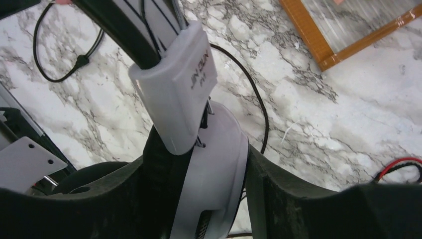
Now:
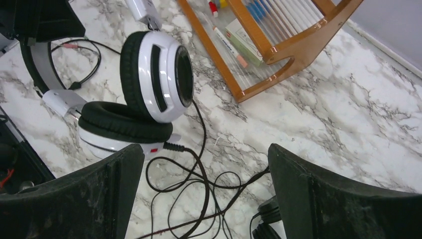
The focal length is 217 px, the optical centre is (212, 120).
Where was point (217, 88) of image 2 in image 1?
[284, 47]
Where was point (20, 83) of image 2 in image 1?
[22, 62]
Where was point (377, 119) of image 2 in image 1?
out of view
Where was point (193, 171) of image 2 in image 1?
hidden
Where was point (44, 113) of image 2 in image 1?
[56, 100]
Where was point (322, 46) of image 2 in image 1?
out of view
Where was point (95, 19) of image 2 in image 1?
out of view
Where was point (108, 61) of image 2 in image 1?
hidden
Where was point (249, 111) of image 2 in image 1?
[341, 84]
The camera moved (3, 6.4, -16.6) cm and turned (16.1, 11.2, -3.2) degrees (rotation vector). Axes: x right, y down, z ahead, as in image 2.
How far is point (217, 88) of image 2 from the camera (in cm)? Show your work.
In image 1: (284, 47)
Lens distortion: small
Without the rotation = (284, 47) rotated by (-16.1, -11.2, 3.2) degrees = (239, 115)
Shift in y = 115 - 88 = 27 px
Pixels from centre = 115 - 120 = -5 px
Depth = (focal length * move down - pixels from centre * move ahead) / shift = (217 * 6.4 - (-5) * (-16.6)) / 27 = (1388.8 - 83) / 27 = 1305.8 / 27 = 48.4 cm
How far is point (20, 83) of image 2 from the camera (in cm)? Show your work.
In image 1: (22, 62)
Lens distortion: small
Without the rotation = (22, 62) rotated by (-16.1, -11.2, 3.2) degrees = (-54, 105)
Shift in x = -54 - 20 = -74 px
Pixels from centre = -54 - 212 = -266 px
Depth = (focal length * move right - pixels from centre * move ahead) / shift = (217 * 3 - (-266) * (-16.6)) / (-74) = (651 - 4415.6) / (-74) = -3764.6 / (-74) = 50.9 cm
